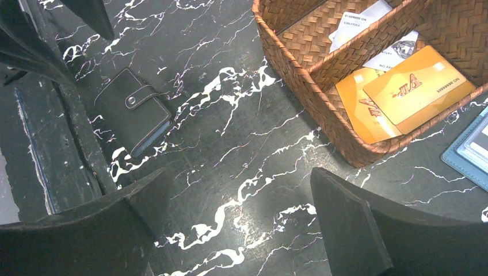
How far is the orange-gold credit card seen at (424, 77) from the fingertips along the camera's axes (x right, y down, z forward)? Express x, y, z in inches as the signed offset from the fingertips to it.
(7.6, -3.4, 4.5)
